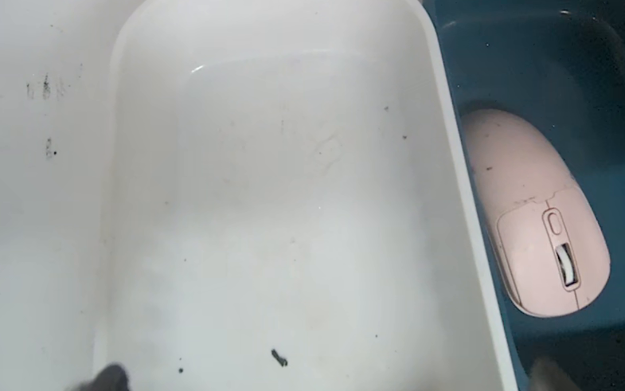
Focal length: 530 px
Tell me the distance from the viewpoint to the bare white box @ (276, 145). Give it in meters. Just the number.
0.313
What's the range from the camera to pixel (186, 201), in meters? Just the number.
0.304
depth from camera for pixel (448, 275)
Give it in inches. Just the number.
10.7
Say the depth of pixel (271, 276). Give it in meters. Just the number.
0.297
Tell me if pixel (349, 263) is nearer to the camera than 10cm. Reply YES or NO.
NO
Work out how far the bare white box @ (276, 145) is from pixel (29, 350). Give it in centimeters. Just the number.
15.5
